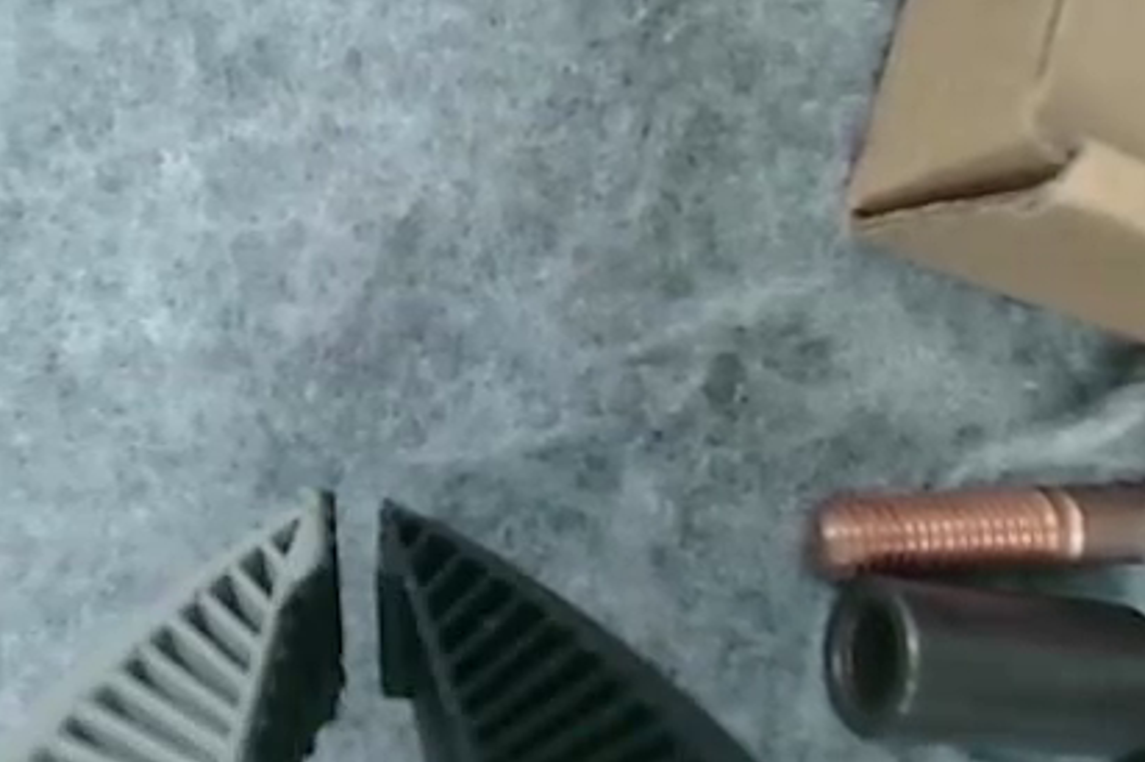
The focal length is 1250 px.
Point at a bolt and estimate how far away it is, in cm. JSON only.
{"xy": [1068, 527], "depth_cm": 14.3}
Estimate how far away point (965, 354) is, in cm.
15.0
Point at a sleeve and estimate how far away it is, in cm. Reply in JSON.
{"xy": [999, 671], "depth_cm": 13.4}
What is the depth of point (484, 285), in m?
0.14
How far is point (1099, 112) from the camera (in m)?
0.15
